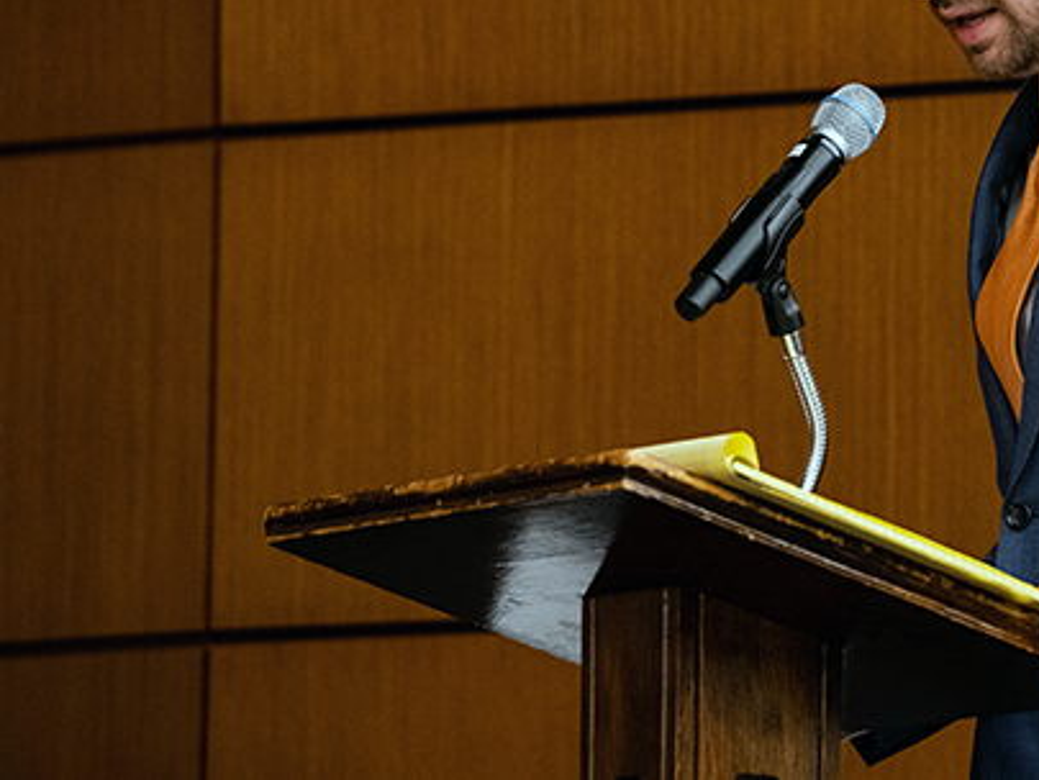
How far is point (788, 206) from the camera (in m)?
4.972
